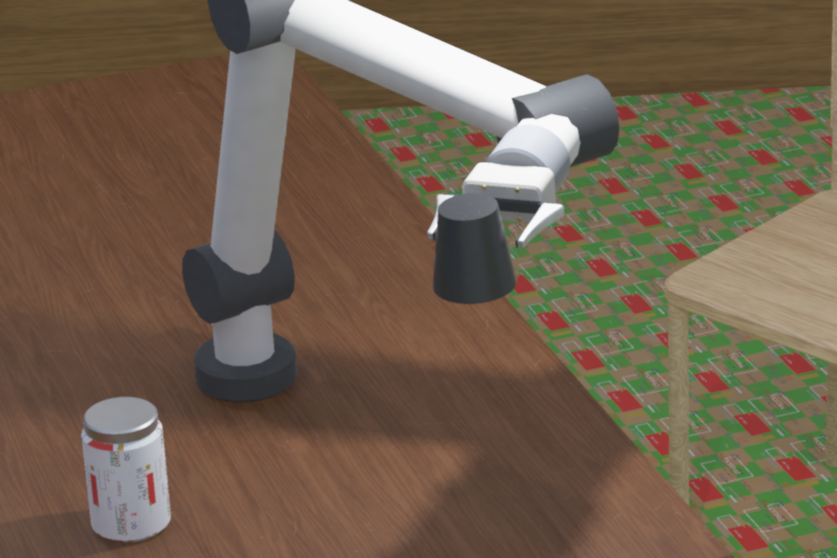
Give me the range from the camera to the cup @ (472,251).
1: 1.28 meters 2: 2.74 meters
2
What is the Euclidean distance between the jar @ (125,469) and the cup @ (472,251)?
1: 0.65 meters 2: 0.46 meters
2
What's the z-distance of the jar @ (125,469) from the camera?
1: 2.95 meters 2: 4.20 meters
1
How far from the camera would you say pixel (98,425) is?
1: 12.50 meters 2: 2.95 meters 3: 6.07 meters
2
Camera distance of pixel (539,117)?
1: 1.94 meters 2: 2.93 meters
2
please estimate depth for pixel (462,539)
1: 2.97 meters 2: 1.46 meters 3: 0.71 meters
1
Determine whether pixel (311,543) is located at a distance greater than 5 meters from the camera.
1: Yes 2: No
2
